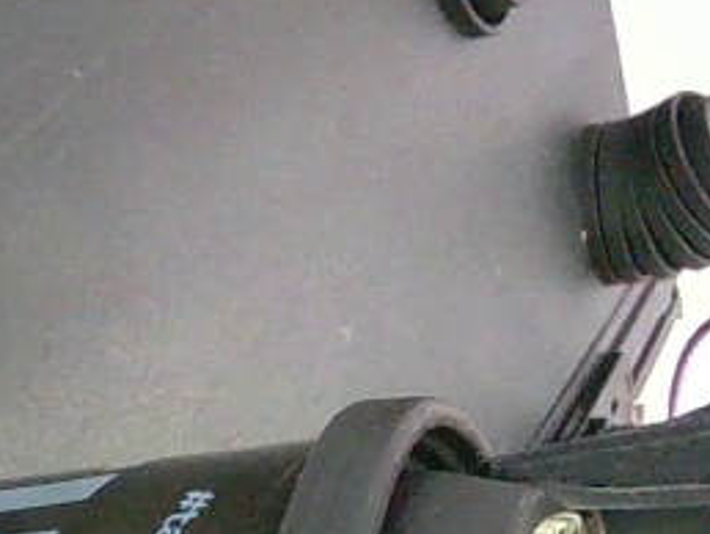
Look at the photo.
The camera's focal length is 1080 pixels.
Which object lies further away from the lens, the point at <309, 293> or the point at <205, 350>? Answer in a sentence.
Seen from the camera, of the point at <309, 293> and the point at <205, 350> the further one is the point at <309, 293>.
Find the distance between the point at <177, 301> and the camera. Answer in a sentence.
The point at <177, 301> is at a depth of 25.5 centimetres.
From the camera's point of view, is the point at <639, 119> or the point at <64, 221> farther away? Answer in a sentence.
Comparing how far the point at <64, 221> and the point at <639, 119> are from the camera, the farther is the point at <639, 119>.
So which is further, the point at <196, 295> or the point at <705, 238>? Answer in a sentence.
Of the point at <196, 295> and the point at <705, 238>, the more remote from the camera is the point at <705, 238>.
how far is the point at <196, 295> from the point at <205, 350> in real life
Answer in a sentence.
The vector from the point at <205, 350> to the point at <196, 295> has a length of 1.4 centimetres.
